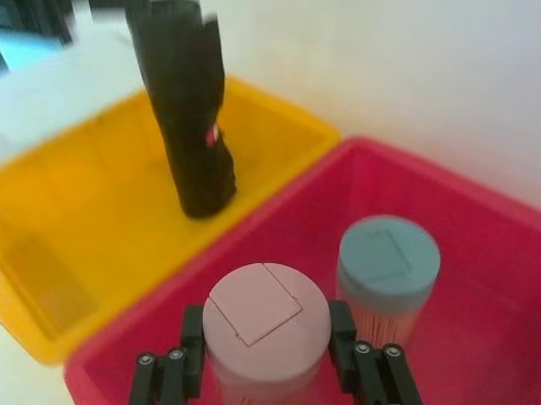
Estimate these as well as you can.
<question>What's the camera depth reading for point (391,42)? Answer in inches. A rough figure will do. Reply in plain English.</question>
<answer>The photo places point (391,42) at a depth of 13 in.</answer>
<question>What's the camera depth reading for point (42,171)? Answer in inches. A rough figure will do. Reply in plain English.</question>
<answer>The photo places point (42,171) at a depth of 14 in.</answer>
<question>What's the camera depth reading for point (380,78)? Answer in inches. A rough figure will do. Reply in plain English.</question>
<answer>The photo places point (380,78) at a depth of 14 in.</answer>
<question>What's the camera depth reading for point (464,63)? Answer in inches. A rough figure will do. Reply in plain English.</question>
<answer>The photo places point (464,63) at a depth of 12 in.</answer>
